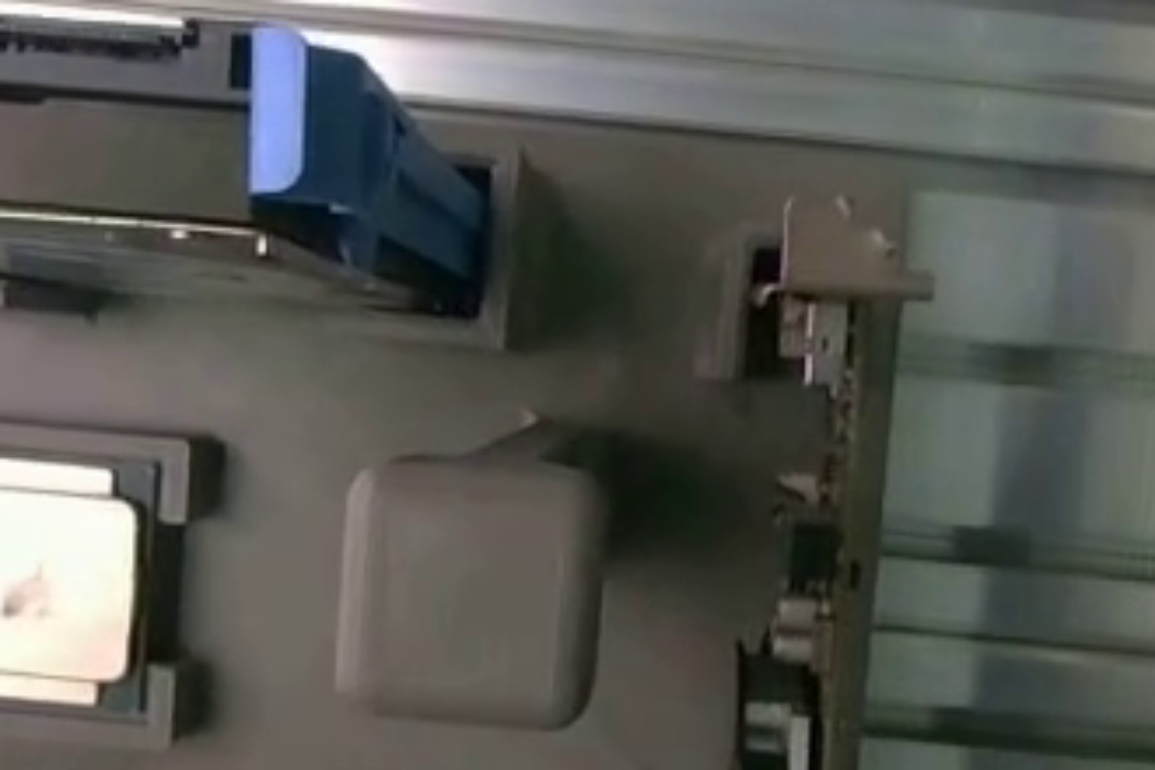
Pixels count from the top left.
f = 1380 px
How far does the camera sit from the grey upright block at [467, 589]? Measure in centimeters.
The grey upright block at [467, 589] lies at roughly 15.4 cm from the camera.
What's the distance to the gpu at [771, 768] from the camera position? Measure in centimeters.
The gpu at [771, 768] is at a depth of 22.0 cm.
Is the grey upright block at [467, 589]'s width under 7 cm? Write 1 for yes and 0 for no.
1
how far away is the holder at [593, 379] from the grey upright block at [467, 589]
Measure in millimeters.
distance from the grey upright block at [467, 589] to the holder at [593, 379] is roughly 142 mm
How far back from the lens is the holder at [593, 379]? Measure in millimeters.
The camera sees the holder at [593, 379] at a depth of 293 mm.
